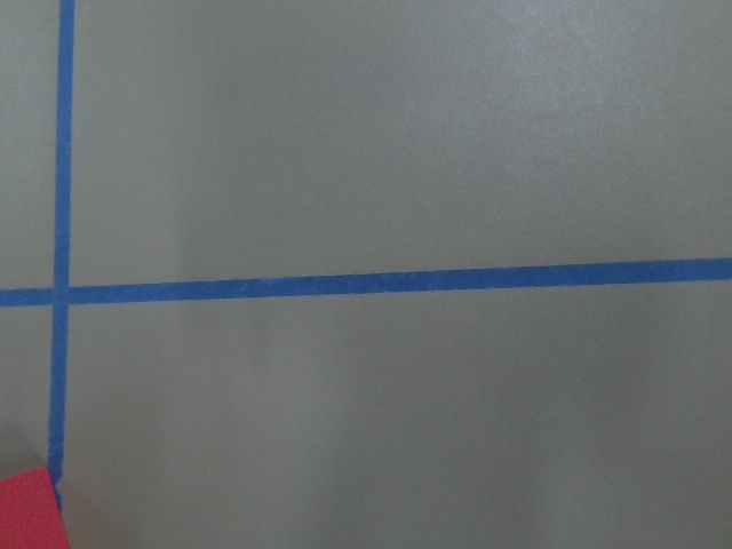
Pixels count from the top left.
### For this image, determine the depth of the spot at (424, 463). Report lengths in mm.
The spot at (424, 463) sits about 259 mm away.

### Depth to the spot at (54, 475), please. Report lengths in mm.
Depth: 294 mm.

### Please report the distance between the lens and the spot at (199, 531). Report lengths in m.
0.277 m, roughly.

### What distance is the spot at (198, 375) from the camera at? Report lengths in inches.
Looks like 11.2 in.

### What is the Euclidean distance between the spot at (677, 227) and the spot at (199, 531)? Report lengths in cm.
The distance is about 28.2 cm.

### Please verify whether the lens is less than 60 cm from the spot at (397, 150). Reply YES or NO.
YES

